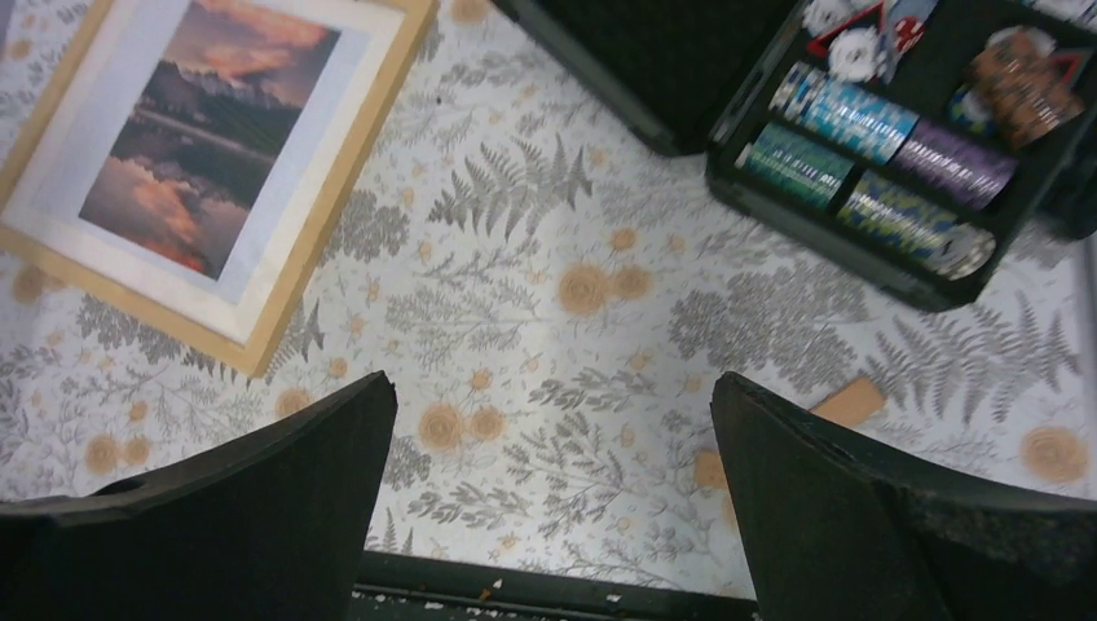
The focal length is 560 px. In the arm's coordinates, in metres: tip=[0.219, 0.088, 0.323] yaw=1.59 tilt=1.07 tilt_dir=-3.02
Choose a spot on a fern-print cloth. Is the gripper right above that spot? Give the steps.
Fern-print cloth: at (542, 278)
Where the gripper would land: (633, 410)
Offset right in the image: about -0.076 m
Offset up in the image: about 0.115 m
Image right, in the arm's axes = (cos(yaw), sin(yaw)) = (cos(1.59), sin(1.59)) = (-0.019, 1.000)
Image up, in the arm's axes = (-sin(yaw), cos(yaw)) = (-1.000, -0.019)
Move = offset right * image right + offset up * image up = -0.076 * (-0.019, 1.000) + 0.115 * (-1.000, -0.019) = (-0.114, -0.078) m
Target = tip + move = (0.219, 0.088) + (-0.114, -0.078) = (0.105, 0.010) m
Length of the move = sqrt((-0.114)^2 + (-0.078)^2) = 0.138 m
Lined up (within 0.02 m)? 0.138 >= 0.02, so no
